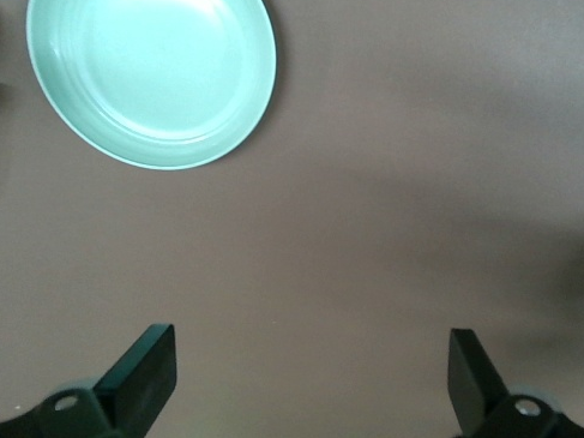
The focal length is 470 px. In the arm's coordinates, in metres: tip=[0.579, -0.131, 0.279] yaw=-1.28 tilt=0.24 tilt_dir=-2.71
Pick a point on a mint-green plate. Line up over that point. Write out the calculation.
Mint-green plate: pixel (150, 36)
Where the gripper would land: (319, 148)
Offset right in the image ≈ -0.139 m
Offset up in the image ≈ 0.103 m
Image right, in the arm's axes = (cos(yaw), sin(yaw)) = (cos(-1.28), sin(-1.28)) = (0.287, -0.958)
Image up, in the arm's axes = (-sin(yaw), cos(yaw)) = (0.958, 0.287)
Move = offset right × image right + offset up × image up = -0.139 × (0.287, -0.958) + 0.103 × (0.958, 0.287) = (0.059, 0.163) m
Target = tip + move = (0.579, -0.131) + (0.059, 0.163) = (0.638, 0.032) m
Length of the move = √(0.059² + 0.163²) = 0.173 m
Lined up before the move (within 0.02 m)? 0.173 ≥ 0.02, so no
